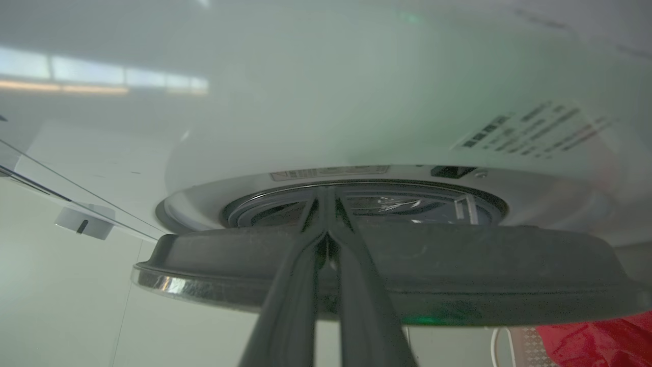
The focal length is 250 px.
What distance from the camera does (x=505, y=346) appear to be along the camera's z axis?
18.29 inches
